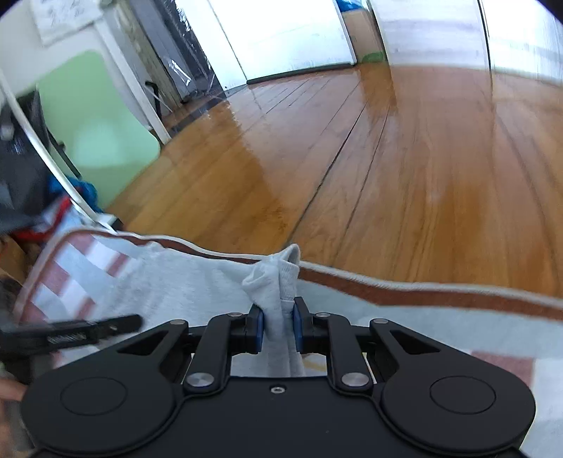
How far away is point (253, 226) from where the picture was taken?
1.195 feet

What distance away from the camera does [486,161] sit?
0.907 feet

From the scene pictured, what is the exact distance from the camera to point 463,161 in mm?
295

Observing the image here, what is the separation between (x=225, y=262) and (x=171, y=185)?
409 millimetres

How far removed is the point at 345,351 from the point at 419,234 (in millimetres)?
227

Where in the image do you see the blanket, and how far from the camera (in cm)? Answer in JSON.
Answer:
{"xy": [422, 317], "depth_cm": 18.4}

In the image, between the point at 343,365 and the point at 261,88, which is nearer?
the point at 343,365

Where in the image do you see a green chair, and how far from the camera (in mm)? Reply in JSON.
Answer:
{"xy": [94, 123], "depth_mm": 676}

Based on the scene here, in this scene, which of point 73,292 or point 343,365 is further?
point 73,292

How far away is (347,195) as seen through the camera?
1.100 ft

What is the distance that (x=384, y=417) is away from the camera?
4.2 centimetres

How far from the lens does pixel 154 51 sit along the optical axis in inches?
65.93

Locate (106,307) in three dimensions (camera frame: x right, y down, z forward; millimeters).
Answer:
(-285, 108, 357)

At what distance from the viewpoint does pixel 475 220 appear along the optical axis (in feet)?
0.742

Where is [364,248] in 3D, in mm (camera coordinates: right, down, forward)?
(95, 6, 263)

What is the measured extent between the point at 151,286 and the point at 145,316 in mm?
55

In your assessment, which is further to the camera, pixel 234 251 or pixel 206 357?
pixel 234 251

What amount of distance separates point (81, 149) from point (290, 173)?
75.1cm

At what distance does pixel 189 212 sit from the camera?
0.469m

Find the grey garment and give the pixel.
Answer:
[277, 282]
